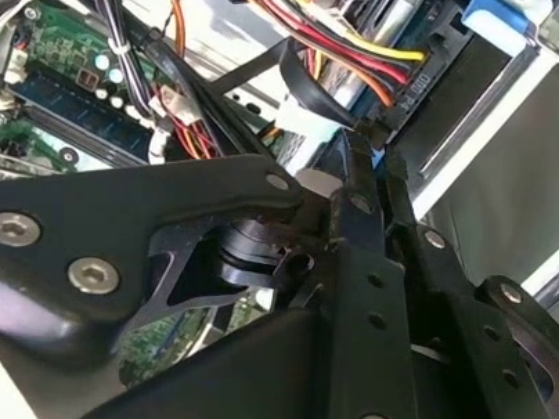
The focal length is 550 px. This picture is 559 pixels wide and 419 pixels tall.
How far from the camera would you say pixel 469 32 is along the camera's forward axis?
0.141 meters

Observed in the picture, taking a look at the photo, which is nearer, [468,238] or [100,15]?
[100,15]

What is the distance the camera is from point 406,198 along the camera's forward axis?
13.7 centimetres

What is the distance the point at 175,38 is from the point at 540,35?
0.186 metres

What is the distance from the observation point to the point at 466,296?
10.7 centimetres

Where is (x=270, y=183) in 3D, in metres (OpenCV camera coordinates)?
(-0.002, -0.005, 0.112)

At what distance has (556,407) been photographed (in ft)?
0.319

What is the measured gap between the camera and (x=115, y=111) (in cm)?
31.3

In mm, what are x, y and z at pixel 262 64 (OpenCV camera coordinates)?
(-8, -71, 268)

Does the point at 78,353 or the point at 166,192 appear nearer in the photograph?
the point at 78,353

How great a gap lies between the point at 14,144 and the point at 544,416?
33.3 cm

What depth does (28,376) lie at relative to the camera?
0.067m

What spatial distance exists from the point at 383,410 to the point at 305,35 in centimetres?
11.7

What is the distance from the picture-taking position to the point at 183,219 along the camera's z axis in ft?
0.300

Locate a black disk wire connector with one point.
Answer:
(411, 94)

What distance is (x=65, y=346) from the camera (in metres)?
0.069

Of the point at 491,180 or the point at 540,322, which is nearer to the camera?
the point at 540,322

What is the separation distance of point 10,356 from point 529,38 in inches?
5.19
